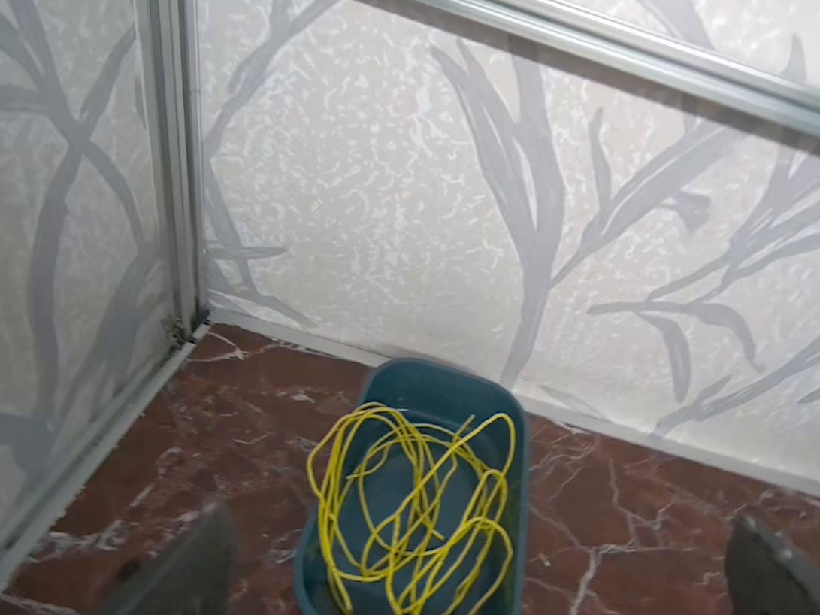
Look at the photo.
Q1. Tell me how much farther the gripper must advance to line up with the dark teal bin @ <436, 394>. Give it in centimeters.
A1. 34.9cm.

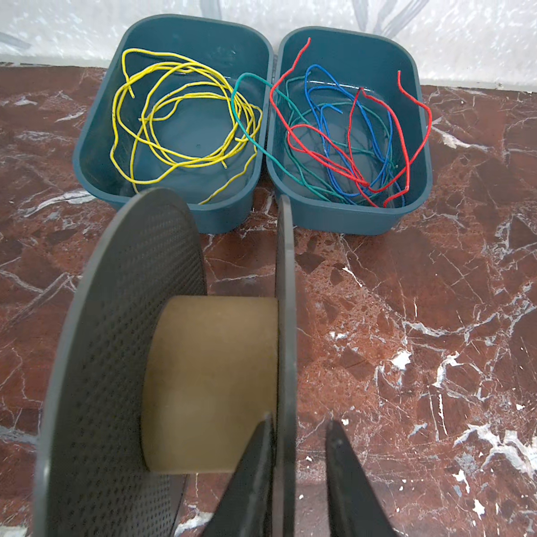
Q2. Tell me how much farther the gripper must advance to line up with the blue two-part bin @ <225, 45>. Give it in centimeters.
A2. 38.2cm.

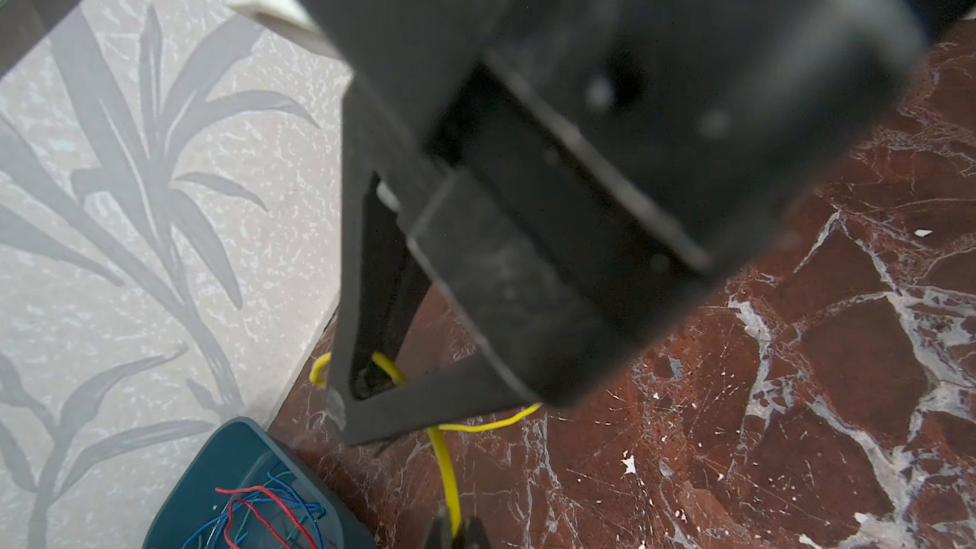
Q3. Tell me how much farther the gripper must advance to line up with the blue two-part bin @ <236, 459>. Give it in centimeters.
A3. 27.3cm.

